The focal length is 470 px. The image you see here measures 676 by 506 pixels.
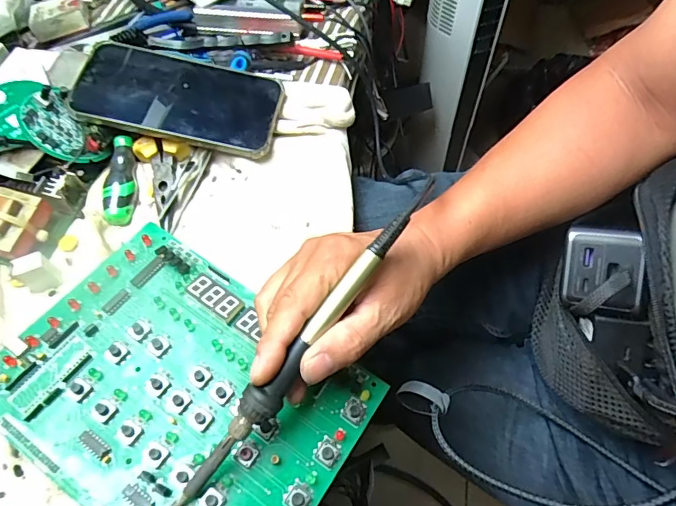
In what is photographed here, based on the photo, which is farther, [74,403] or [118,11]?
[118,11]

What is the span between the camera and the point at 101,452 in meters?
0.27

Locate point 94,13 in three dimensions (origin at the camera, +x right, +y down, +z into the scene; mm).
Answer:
(-264, -260, 505)

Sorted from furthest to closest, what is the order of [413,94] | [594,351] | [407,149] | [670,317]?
[407,149]
[413,94]
[594,351]
[670,317]

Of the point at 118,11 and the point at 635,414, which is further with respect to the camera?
the point at 118,11

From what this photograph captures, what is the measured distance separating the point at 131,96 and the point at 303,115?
5.50 inches

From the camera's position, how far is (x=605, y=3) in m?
1.31

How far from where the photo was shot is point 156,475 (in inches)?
10.66

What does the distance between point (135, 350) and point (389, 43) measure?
966mm

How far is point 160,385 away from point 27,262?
13.6 centimetres

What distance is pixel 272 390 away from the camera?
0.26 m

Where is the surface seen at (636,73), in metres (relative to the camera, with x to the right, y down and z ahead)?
(0.206, -0.124, 0.322)

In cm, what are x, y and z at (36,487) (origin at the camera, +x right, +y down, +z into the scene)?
(-17.8, 13.9, 27.5)

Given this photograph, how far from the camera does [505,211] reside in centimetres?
33.3

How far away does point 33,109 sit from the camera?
0.36 metres

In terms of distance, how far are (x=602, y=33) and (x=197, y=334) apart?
54.94 inches

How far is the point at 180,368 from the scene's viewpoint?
30.4cm

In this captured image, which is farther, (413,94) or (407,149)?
(407,149)

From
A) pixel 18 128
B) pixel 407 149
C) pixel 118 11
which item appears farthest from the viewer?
pixel 407 149

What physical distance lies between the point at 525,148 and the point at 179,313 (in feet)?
0.90

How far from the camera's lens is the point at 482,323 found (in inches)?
16.92

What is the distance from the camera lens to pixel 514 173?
1.107 ft

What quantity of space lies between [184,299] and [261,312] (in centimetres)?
7.1
